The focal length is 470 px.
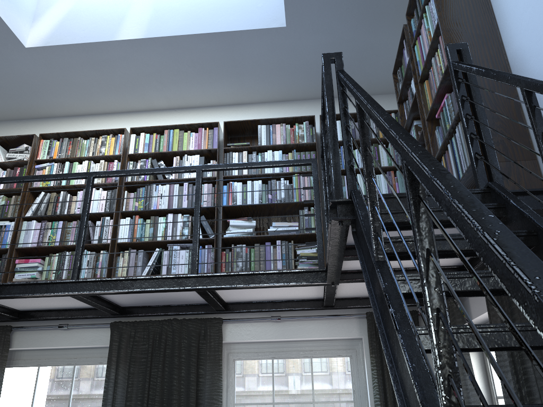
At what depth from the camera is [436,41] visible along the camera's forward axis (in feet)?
8.71

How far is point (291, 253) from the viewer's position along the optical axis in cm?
384

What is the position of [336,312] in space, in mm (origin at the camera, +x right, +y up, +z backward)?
(538, -1051, -3863)

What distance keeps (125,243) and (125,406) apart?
1.27m

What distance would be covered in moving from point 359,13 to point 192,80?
1.66 metres

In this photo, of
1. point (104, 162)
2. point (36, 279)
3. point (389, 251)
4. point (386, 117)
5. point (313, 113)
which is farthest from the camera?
point (313, 113)

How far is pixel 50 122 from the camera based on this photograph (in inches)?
195

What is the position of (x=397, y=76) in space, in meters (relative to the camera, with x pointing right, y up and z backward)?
(1.00, 0.85, -3.71)

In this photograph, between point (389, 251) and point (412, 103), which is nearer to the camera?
point (389, 251)

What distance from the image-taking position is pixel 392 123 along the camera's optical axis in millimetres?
1088

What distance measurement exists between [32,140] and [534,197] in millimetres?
4471

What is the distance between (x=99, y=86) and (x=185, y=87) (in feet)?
2.67

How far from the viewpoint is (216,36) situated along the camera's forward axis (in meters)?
3.93

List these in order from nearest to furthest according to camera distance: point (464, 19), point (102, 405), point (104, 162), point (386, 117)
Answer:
1. point (386, 117)
2. point (464, 19)
3. point (102, 405)
4. point (104, 162)

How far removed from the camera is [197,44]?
13.1 ft

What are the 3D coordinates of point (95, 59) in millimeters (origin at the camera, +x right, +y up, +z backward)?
(-1553, 1110, -4152)

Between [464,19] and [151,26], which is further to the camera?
[151,26]

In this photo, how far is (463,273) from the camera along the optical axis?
1.36 meters

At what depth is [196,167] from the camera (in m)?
3.49

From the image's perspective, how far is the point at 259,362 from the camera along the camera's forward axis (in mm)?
3889

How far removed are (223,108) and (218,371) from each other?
2.51 metres

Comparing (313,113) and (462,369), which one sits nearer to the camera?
(462,369)

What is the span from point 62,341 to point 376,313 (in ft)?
11.1
